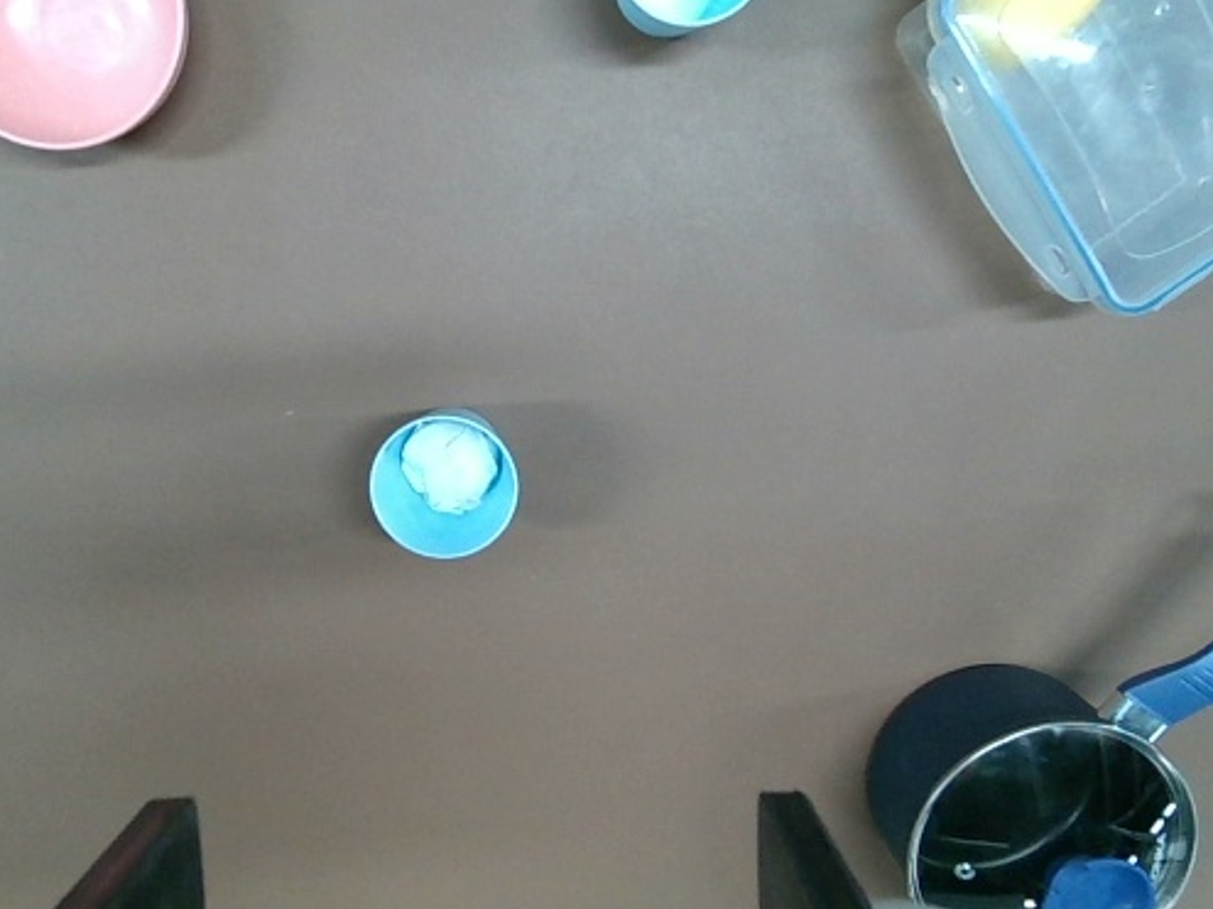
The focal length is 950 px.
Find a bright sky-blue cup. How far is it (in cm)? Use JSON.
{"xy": [432, 532], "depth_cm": 53.9}
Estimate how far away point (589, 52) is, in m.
0.523
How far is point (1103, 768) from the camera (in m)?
0.567
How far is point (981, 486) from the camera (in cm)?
58.6
